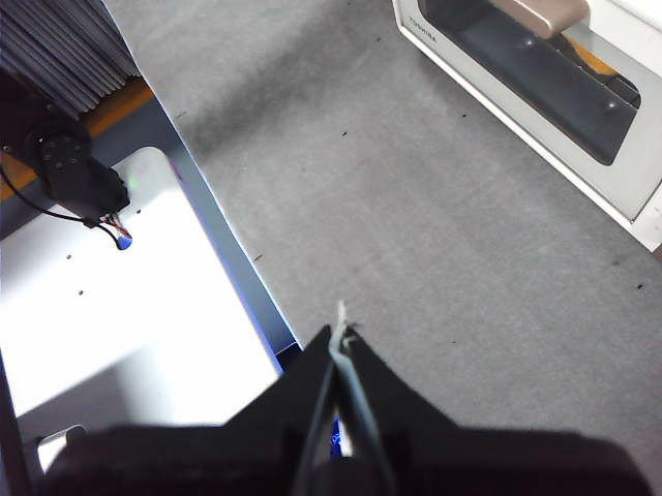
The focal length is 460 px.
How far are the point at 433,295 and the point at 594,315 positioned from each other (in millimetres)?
123

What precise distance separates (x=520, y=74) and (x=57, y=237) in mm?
500

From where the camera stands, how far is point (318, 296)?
0.427m

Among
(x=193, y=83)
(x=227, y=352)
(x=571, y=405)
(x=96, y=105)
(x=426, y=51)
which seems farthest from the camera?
(x=96, y=105)

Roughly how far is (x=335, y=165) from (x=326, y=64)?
13.2 cm

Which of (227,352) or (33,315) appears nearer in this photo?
(227,352)

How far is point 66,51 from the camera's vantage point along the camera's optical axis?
54.57 inches

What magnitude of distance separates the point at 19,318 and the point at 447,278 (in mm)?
452

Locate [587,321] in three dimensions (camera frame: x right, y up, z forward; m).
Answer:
(0.192, -0.059, 0.364)

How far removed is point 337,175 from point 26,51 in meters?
1.327

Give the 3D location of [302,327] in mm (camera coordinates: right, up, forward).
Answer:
(-33, -73, 420)

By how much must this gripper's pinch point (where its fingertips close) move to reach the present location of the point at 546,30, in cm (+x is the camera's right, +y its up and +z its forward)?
(11.1, 14.1, 11.6)

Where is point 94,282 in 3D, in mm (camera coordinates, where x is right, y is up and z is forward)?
(-256, -38, 491)

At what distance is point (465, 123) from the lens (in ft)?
1.489

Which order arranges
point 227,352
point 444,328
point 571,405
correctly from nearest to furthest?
point 571,405 < point 444,328 < point 227,352

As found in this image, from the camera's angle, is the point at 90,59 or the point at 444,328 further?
the point at 90,59

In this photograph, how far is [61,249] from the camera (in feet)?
1.701

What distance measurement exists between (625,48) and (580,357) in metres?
0.221

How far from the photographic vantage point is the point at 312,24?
1.807 feet

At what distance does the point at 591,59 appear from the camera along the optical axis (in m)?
0.281

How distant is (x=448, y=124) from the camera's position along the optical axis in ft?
1.504

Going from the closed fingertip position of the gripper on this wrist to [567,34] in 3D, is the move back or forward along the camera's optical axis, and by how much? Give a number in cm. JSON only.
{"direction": "forward", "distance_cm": 14.6}

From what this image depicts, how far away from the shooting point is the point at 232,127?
0.525 meters

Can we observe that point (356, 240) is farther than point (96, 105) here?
No

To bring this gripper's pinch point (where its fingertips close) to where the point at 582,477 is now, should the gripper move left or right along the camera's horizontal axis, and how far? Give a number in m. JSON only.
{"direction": "right", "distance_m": 0.028}

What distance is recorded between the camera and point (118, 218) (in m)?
0.510

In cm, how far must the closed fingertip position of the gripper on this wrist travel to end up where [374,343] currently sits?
27.4
